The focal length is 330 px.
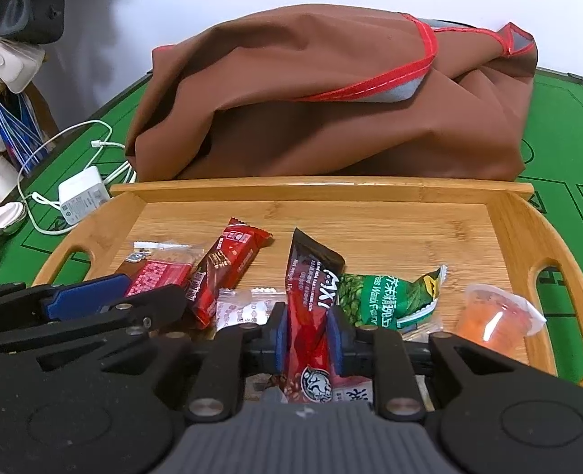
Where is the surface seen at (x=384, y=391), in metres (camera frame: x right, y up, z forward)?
(0.019, -0.032, 0.063)

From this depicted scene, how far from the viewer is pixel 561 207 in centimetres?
23.8

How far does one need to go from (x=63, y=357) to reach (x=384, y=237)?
20.6cm

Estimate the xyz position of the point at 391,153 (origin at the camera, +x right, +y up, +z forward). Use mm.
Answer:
(74, 62, 239)

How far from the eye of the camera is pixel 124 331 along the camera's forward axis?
9.3cm

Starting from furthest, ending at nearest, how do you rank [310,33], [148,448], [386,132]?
1. [310,33]
2. [386,132]
3. [148,448]

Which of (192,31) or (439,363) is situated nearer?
(439,363)

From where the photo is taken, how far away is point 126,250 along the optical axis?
261 millimetres

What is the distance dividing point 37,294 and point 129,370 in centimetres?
10.4

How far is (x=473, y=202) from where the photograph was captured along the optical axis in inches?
9.40

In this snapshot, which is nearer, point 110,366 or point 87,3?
point 110,366

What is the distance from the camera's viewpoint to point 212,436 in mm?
49

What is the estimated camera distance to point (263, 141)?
0.856ft

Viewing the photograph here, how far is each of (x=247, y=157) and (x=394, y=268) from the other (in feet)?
0.480

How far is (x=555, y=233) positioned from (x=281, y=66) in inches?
9.08

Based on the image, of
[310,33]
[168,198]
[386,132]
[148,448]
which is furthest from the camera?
[168,198]

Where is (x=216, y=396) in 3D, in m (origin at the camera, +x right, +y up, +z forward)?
(-0.015, -0.032, 0.061)

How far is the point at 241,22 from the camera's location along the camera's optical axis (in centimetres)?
24.5

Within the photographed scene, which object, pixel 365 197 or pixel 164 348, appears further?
pixel 365 197

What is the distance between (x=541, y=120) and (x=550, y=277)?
0.287m

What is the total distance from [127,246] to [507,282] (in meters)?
0.294

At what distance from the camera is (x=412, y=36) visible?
0.828 ft

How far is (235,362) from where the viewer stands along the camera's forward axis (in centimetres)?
7.6
